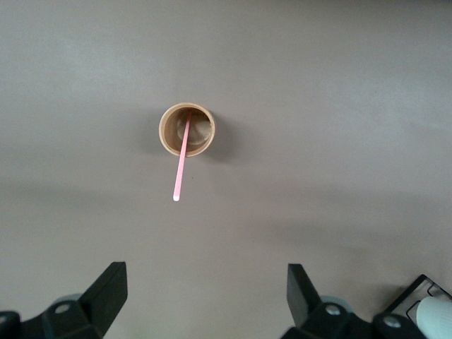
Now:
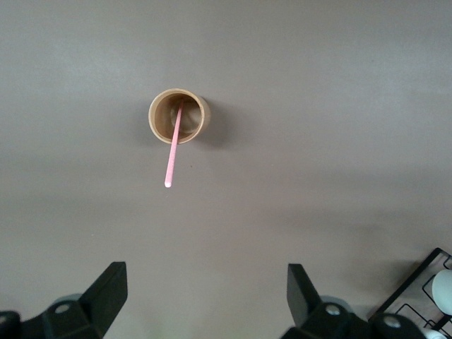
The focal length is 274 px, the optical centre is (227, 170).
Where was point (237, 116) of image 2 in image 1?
[242, 132]
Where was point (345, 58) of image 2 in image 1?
[350, 87]
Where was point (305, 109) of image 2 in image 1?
[308, 132]
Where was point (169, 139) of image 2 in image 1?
[177, 151]
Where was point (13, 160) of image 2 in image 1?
[9, 156]
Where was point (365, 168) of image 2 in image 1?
[360, 193]
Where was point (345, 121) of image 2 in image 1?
[345, 147]
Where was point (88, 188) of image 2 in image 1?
[85, 191]
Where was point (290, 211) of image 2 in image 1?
[286, 229]
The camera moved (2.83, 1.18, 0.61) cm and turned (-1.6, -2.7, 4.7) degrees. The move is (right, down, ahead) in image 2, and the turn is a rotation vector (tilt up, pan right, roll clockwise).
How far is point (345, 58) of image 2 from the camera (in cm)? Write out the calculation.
Match in image 1: (350, 87)
Lens distortion: small
Without the rotation = (350, 87) rotated by (1.6, 2.7, -4.7) degrees = (359, 66)
Shift in x = 359 − 345 = 14 px
Pixels from centre = 359 − 227 = 132 px
Depth = (focal length × move right − pixels from centre × move ahead) / shift = (274 × 2.83 − 132 × 0.61) / 14 = (775.42 − 80.52) / 14 = 694.9 / 14 = 49.6 cm
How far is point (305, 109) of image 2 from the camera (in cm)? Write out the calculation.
Match in image 1: (308, 132)
Lens distortion: small
Without the rotation = (308, 132) rotated by (1.6, 2.7, -4.7) degrees = (319, 116)
Shift in x = 319 − 305 = 14 px
Pixels from centre = 319 − 227 = 92 px
Depth = (focal length × move right − pixels from centre × move ahead) / shift = (274 × 2.83 − 92 × 0.61) / 14 = (775.42 − 56.12) / 14 = 719.3 / 14 = 51.4 cm
